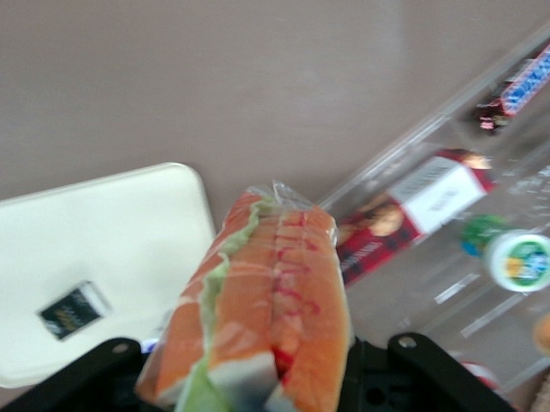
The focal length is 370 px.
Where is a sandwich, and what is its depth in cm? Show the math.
Pixel: (259, 306)
Opposite edges: (190, 280), (346, 360)
Size in the image = sqrt((346 - 190)^2 + (360 - 280)^2) = 175 px
True size ≈ 4.5 cm
Depth = focal length * true size / size in the image = 370 * 4.5 / 175 = 9.5 cm
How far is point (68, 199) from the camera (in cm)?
50.6
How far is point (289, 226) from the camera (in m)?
0.119
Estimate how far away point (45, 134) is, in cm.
49.6
